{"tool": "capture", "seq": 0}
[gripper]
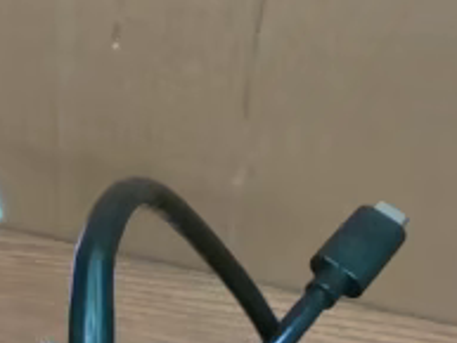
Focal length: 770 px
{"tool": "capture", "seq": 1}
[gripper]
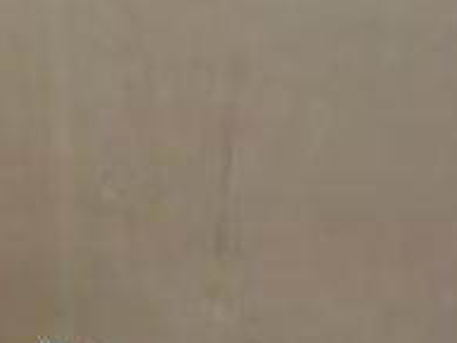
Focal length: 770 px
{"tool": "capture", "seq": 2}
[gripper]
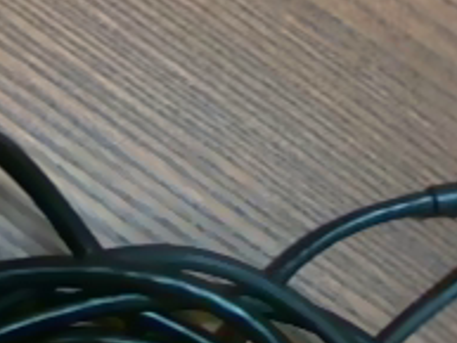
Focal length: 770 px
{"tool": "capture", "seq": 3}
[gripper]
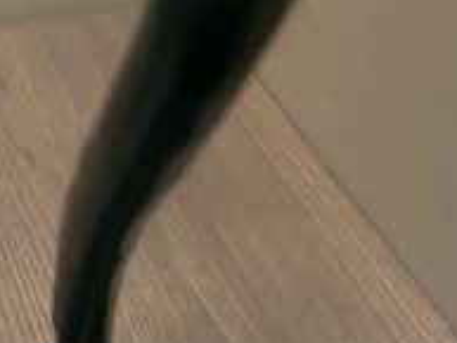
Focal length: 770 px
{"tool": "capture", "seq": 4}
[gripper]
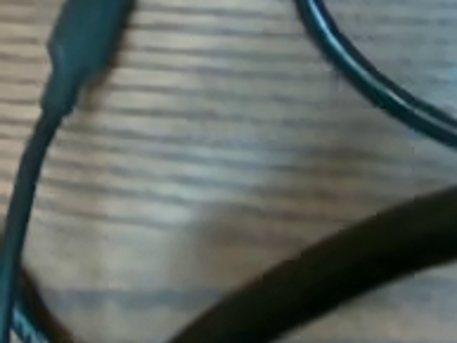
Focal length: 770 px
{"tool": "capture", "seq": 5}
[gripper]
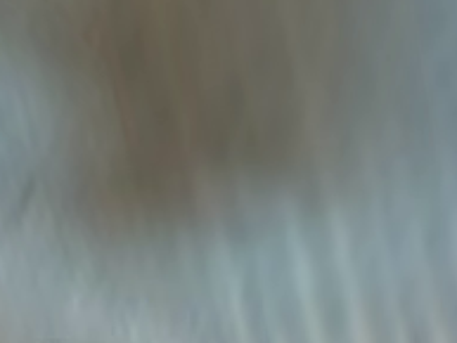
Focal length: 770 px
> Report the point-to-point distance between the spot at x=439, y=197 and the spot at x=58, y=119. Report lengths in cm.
8
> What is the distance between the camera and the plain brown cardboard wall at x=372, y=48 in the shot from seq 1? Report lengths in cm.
55
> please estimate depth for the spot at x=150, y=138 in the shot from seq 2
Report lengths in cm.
17
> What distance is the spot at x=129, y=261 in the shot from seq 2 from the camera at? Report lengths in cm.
14
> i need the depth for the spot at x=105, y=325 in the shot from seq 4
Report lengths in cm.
16
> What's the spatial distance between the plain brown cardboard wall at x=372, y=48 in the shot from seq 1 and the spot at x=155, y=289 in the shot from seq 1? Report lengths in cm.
29
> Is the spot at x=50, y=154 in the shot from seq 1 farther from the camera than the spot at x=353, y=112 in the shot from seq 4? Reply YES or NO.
YES.
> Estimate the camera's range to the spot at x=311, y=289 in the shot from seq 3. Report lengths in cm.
63
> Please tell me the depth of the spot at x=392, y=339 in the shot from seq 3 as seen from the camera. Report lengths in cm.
61
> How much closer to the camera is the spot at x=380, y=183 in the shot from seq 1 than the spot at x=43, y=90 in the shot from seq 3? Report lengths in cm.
13
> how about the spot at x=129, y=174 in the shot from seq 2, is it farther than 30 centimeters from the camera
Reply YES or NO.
NO.
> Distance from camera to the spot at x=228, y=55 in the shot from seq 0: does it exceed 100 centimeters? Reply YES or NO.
NO.
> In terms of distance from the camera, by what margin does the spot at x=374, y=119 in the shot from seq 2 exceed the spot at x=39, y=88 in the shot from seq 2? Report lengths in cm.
3
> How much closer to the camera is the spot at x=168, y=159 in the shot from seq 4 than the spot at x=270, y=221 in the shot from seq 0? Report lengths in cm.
48
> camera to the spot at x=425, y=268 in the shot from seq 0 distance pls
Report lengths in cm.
64
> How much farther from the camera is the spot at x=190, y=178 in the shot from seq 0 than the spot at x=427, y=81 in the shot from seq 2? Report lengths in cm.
42
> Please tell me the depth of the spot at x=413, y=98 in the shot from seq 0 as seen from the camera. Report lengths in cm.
54
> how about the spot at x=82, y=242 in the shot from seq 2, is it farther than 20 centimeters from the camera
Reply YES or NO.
NO.
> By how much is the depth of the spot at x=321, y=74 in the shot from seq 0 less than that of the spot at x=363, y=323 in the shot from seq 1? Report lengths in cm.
14
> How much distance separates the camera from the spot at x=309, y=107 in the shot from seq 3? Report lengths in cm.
75
